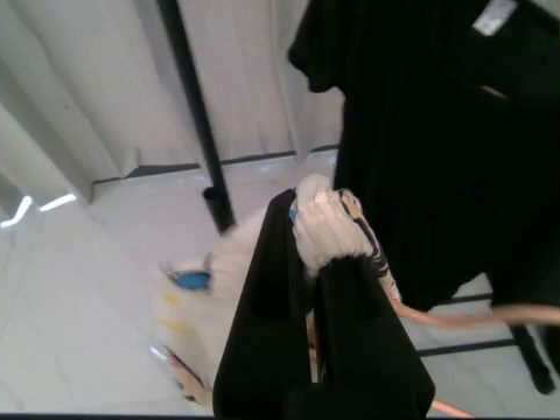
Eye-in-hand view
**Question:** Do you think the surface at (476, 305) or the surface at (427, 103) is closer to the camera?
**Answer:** surface at (427, 103)

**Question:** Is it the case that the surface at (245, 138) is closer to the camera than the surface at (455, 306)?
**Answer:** No

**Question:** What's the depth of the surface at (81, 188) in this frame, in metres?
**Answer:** 1.52

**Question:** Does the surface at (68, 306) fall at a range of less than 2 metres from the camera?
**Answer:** Yes

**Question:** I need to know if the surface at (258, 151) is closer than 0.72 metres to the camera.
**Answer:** No

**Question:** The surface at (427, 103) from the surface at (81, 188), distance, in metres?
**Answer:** 1.46

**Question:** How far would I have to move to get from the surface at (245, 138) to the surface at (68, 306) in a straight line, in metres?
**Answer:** 0.91

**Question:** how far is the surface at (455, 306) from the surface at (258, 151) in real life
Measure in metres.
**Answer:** 0.94

